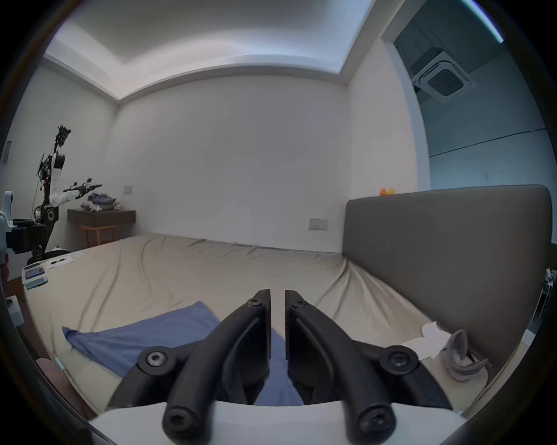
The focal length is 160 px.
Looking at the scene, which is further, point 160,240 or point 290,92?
point 290,92

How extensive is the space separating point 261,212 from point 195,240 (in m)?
0.675

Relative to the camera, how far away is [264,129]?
139.5 centimetres

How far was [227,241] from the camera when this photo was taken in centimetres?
147.7

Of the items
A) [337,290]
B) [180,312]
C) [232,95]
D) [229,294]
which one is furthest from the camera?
[232,95]

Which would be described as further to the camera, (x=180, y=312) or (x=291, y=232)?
(x=291, y=232)

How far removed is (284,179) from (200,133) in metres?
0.995

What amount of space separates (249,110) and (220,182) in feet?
2.558

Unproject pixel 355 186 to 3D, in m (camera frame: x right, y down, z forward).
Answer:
(0.694, -0.331, 1.361)

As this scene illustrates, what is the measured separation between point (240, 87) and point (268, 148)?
83.6cm

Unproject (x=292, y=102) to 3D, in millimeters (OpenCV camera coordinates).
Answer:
(138, -1215, 1376)

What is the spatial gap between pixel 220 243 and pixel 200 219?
12.07 inches

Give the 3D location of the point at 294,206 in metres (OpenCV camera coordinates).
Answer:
(0.145, -0.146, 1.458)

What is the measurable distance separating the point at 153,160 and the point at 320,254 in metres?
1.995

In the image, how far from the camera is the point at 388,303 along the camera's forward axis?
1.833 ft

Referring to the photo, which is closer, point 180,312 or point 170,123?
point 180,312

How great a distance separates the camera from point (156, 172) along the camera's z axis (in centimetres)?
140.3

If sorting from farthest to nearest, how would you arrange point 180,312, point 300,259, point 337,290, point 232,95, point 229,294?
1. point 232,95
2. point 300,259
3. point 337,290
4. point 229,294
5. point 180,312

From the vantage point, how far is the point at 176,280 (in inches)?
25.53

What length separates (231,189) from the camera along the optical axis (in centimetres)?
143.8

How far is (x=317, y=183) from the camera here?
144.2 centimetres

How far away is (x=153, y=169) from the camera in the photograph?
1399mm

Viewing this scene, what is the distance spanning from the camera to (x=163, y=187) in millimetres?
1421
